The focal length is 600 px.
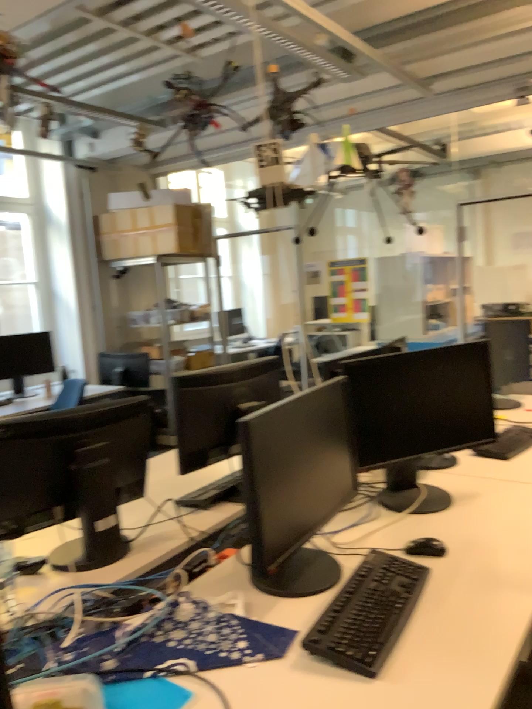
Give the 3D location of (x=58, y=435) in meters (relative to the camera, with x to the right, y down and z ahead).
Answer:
(-0.61, 0.24, 1.75)

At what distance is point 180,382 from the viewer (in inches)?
81.5

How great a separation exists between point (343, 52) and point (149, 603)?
3.53m

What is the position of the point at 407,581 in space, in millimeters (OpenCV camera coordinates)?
(344, 563, 1465)

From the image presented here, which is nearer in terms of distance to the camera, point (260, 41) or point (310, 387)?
point (310, 387)

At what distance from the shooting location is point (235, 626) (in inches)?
52.4

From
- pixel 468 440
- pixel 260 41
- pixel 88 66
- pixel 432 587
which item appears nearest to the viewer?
pixel 432 587

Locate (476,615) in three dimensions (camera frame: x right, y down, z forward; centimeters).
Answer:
(47, 59, 133)

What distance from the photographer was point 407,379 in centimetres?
196

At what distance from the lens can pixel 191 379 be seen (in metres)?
2.09

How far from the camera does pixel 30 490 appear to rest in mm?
1702

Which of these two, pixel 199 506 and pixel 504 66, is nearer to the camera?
pixel 199 506

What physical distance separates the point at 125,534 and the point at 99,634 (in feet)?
2.39

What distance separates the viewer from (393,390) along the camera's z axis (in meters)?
1.94

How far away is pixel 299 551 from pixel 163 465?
2.29 feet

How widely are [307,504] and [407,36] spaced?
3.33 m

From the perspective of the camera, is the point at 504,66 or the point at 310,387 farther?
the point at 504,66

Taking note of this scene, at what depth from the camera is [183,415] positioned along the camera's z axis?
6.83 ft

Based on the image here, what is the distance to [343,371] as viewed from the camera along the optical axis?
1.85 metres

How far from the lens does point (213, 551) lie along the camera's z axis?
177 cm

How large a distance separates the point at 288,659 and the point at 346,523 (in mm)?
687

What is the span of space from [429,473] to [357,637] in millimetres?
1150

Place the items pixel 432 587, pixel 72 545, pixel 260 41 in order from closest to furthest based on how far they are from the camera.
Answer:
pixel 432 587
pixel 72 545
pixel 260 41
